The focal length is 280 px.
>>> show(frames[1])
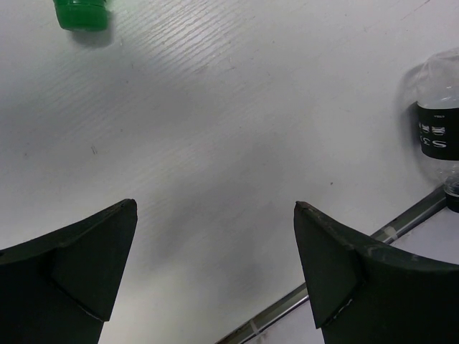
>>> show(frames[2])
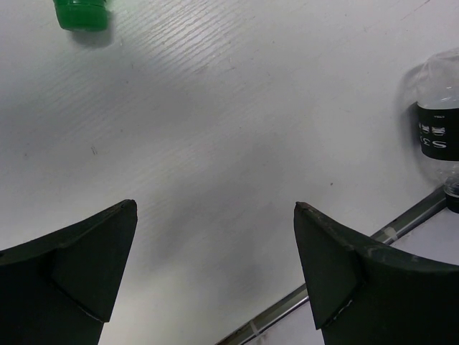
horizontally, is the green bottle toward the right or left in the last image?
Left

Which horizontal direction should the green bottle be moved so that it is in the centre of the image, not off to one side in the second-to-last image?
Right

